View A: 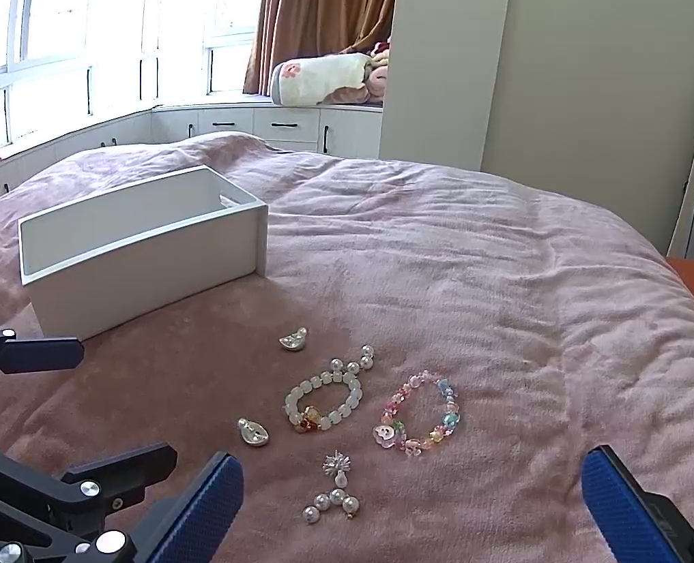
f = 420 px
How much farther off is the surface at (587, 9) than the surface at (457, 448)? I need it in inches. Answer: Around 31.3 inches
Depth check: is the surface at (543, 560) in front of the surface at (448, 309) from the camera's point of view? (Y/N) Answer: Y
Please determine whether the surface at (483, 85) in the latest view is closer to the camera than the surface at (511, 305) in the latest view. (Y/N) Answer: N
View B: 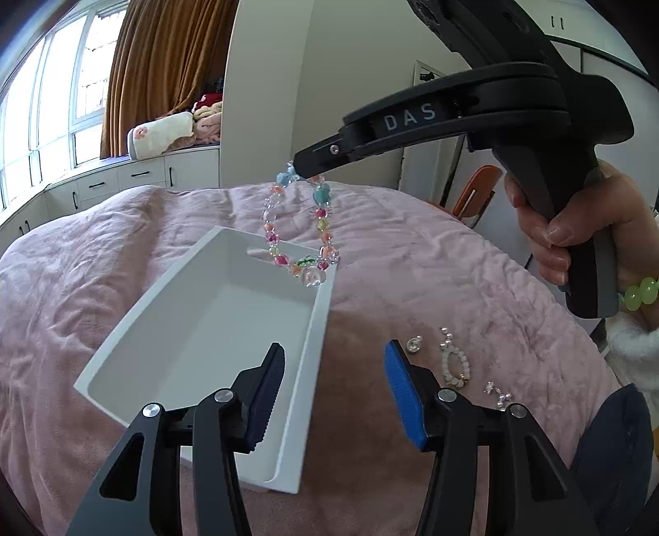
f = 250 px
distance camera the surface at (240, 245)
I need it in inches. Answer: Around 13.8 inches
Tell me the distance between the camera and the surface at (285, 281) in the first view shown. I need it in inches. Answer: Around 20.1 inches
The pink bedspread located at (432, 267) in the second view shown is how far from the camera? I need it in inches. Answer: Around 20.7 inches
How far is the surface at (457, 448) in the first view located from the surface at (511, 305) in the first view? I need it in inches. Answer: Around 8.8 inches
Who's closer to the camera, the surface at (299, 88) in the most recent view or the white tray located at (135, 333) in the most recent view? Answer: The white tray located at (135, 333) in the most recent view
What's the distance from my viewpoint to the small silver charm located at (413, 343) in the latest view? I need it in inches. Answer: Around 14.1 inches
